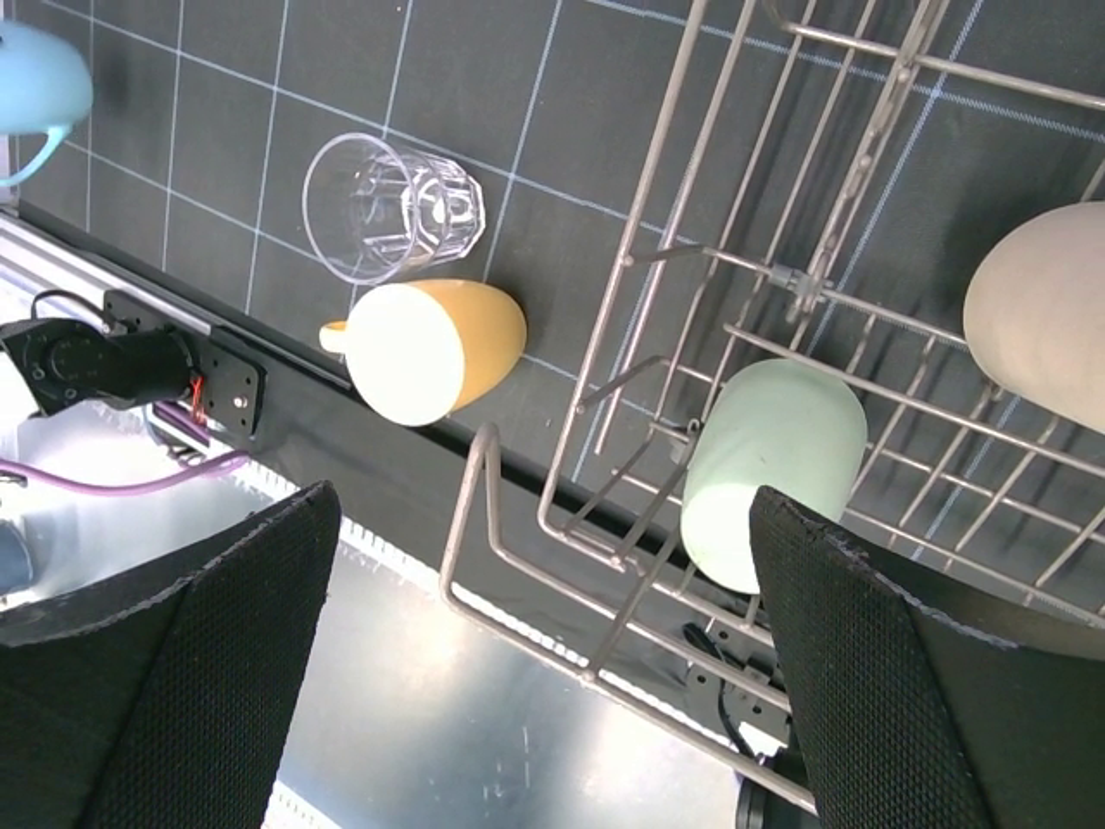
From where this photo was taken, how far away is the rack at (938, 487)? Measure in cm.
37.4
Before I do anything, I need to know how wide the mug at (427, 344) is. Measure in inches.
4.2
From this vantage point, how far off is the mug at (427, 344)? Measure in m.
0.372
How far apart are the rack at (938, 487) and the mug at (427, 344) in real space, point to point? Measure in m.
0.295
